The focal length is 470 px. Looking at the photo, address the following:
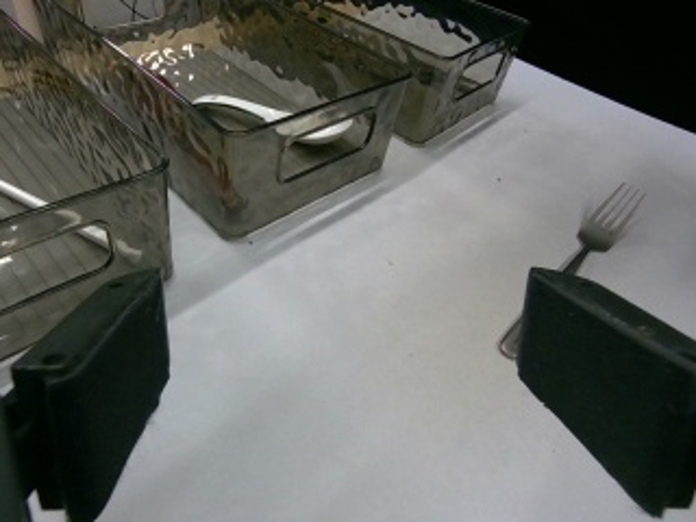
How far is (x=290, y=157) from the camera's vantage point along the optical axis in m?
0.355

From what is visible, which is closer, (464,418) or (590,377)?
(590,377)

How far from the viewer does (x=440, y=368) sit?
25.2 cm

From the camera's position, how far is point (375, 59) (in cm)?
33.3

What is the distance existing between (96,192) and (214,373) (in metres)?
0.099

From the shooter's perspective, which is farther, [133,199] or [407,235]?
[407,235]

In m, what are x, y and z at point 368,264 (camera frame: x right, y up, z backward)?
(0.012, -0.002, -0.295)

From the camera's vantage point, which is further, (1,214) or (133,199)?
(1,214)

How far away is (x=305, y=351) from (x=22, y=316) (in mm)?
132

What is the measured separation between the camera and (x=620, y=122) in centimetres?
51.3

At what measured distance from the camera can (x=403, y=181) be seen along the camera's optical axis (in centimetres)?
36.5

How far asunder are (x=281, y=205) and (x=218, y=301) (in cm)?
7.8

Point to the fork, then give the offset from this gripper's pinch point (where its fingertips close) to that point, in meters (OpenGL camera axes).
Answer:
[594,231], offset (0.176, 0.028, -0.241)

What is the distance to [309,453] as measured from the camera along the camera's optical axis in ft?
0.677

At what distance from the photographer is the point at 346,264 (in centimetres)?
29.2

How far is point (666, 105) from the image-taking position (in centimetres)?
65.1

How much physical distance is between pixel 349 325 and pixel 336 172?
114 millimetres

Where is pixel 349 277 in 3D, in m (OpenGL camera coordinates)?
(0.000, -0.010, -0.284)
